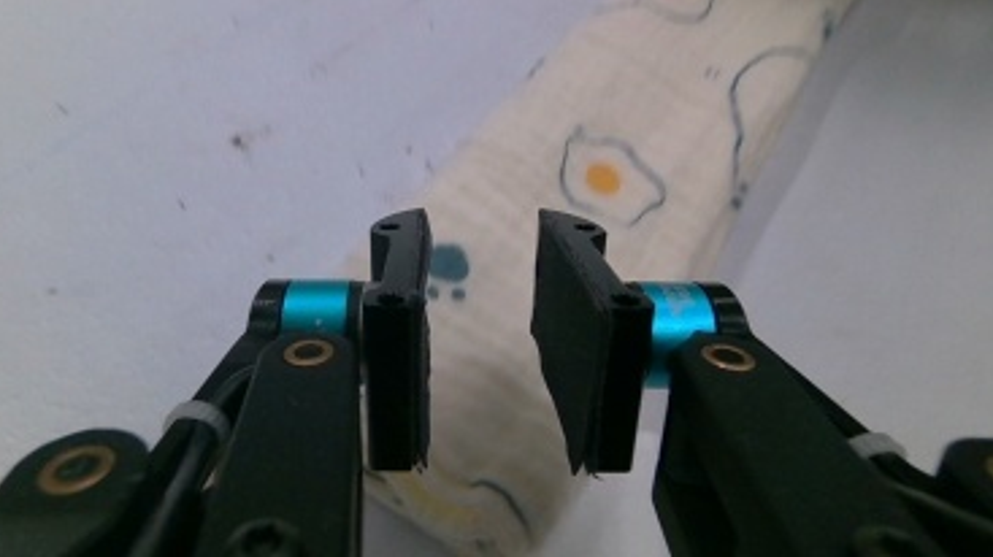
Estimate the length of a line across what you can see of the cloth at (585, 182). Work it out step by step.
True size ≈ 7.1 cm
Endpoints: (488, 124), (713, 259)
Apparent size = √((713 - 488)² + (259 - 124)²) = 262 px
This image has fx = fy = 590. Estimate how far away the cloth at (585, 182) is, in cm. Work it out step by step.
Distance = focal length × true size / apparent size = 590 × 7.1 / 262 = 16.0 cm
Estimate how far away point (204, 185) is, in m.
0.17
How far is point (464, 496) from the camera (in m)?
0.10
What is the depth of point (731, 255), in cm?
17.2
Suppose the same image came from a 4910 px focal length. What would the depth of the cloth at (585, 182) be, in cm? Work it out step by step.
Distance = focal length × true size / apparent size = 4910 × 7.1 / 262 = 133.1 cm
